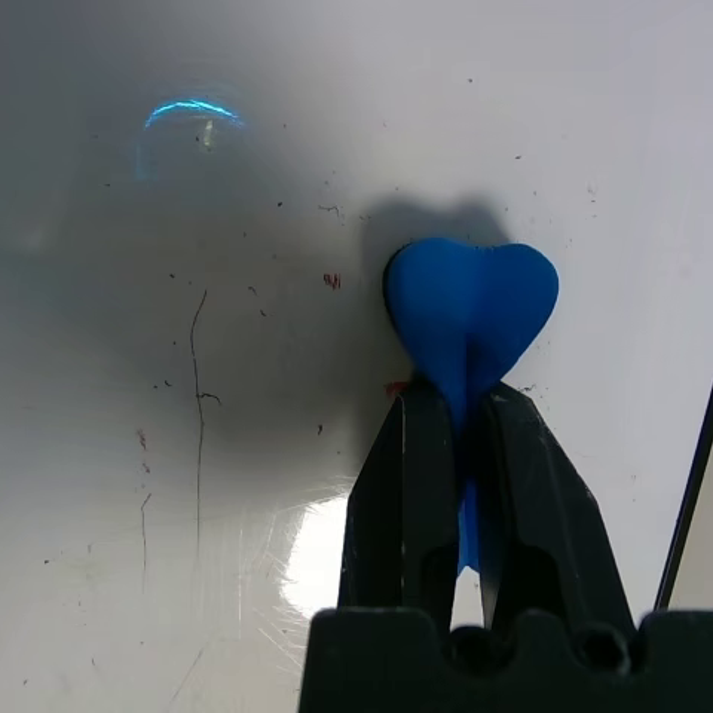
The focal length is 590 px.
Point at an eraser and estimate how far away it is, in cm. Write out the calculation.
Location: (471, 308)
Edge pixels: (391, 260), (518, 359)
Apparent span = sqrt((518 - 391)^2 + (359 - 260)^2) = 161 px
Real span ≈ 3.3 cm
Distance from the camera = focal length * real span / apparent span = 590 * 3.3 / 161 = 12.1 cm
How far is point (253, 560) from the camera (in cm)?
13.7
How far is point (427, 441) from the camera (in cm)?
9.9
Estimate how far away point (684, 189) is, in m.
0.15
